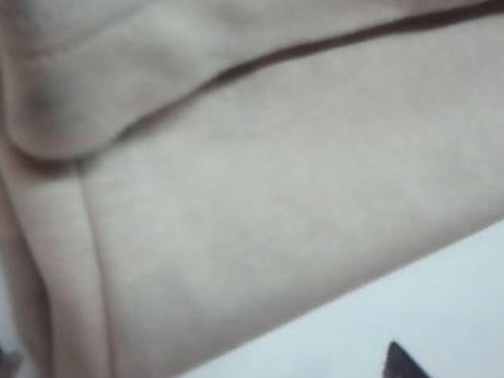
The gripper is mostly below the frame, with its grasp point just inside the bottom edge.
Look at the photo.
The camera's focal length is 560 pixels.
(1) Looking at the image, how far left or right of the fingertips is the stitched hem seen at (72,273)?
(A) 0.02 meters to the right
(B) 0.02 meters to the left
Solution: (B)
